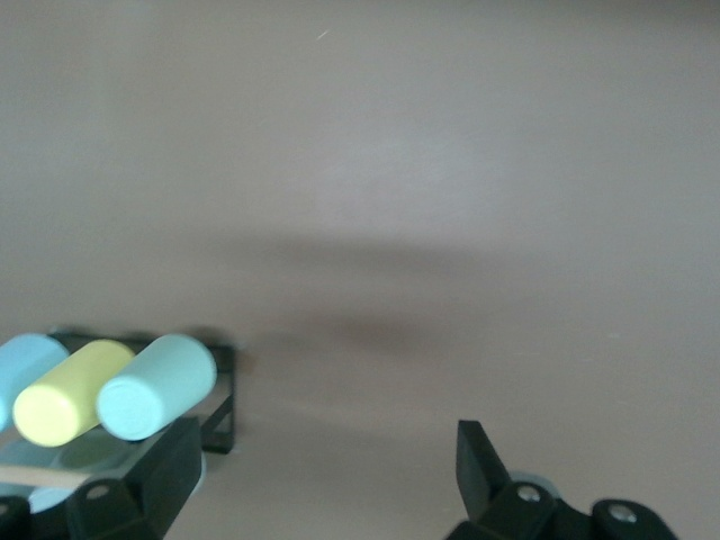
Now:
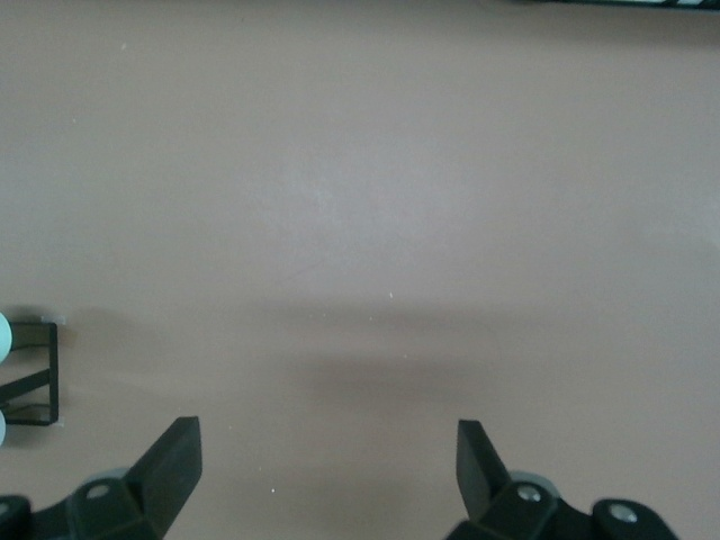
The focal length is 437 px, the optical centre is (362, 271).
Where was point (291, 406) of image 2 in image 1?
hidden
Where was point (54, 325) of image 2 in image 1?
[232, 349]
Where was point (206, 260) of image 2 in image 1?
[407, 286]
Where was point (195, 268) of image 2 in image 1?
[393, 294]
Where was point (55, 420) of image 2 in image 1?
[231, 447]
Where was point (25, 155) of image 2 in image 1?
[206, 159]
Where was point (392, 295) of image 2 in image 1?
[617, 335]
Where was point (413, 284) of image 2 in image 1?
[644, 323]
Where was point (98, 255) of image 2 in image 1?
[284, 276]
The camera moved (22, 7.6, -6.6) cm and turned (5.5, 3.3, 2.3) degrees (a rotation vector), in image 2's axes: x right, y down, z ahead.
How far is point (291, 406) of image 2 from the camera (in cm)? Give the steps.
Match in image 1: hidden, so can't triangulate
Depth by eye ≈ 55.9 cm
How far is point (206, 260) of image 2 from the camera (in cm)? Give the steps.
Match in image 1: (407, 286)
Lens distortion: small
With the camera's turn undone = (407, 286) rotated by (-5.5, -3.3, -2.3) degrees = (383, 327)
Disparity in x = 383 − 206 = 177 px
Pixels from centre = 383 − 362 = 21 px
Depth = (focal length × move right − pixels from centre × move ahead) ÷ disparity = (437 × 22 − 21 × (-6.6)) ÷ 177 = (9614 − (-138.6)) ÷ 177 = 9752.6 ÷ 177 = 55.1 cm
